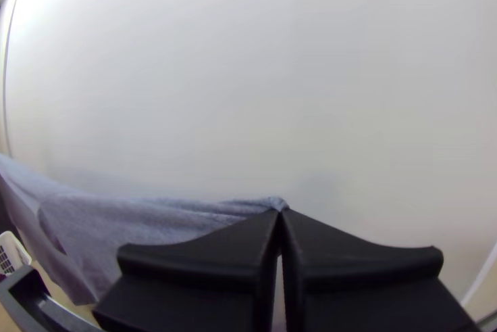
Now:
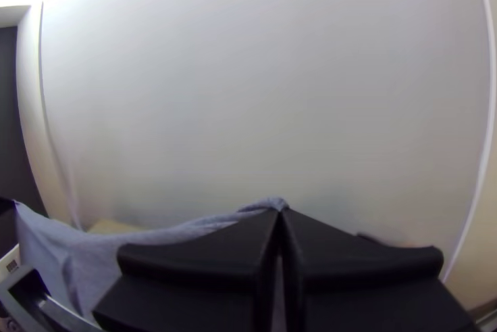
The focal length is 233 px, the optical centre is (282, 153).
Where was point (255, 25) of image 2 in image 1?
[218, 47]
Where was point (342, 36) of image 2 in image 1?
[355, 85]
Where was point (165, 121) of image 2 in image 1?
[99, 162]
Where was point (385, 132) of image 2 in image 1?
[385, 229]
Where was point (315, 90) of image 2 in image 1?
[297, 166]
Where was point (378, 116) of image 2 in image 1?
[381, 210]
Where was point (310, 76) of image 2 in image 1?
[292, 144]
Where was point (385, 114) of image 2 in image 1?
[391, 208]
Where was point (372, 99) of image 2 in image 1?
[378, 188]
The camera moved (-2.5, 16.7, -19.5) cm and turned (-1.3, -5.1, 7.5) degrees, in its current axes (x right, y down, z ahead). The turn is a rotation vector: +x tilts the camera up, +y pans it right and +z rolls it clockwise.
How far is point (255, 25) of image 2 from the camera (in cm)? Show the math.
In image 1: (218, 47)
Lens distortion: too large to triangulate
Depth ≈ 53.8 cm
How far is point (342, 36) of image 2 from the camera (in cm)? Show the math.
In image 1: (355, 85)
Lens distortion: too large to triangulate
Depth ≈ 51.8 cm
